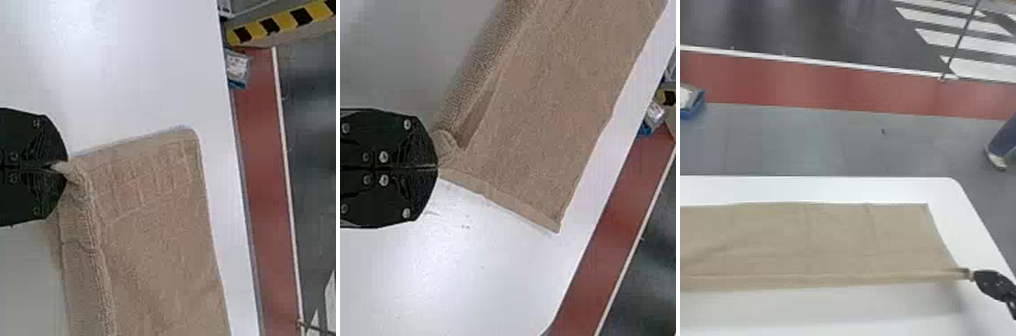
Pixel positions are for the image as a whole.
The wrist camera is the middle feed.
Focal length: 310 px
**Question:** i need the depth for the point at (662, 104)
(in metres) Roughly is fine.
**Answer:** Approximately 2.25 metres.

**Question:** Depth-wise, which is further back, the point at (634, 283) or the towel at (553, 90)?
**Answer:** The point at (634, 283), it's more distant.

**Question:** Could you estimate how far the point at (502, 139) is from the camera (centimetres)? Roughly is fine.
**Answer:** Somewhere near 34 centimetres.

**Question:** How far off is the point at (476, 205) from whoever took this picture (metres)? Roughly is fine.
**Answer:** It's roughly 0.34 metres from the lens.

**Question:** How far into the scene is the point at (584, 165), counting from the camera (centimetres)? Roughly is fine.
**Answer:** Approximately 46 centimetres.

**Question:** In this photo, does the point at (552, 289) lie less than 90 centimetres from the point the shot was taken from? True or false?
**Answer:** true

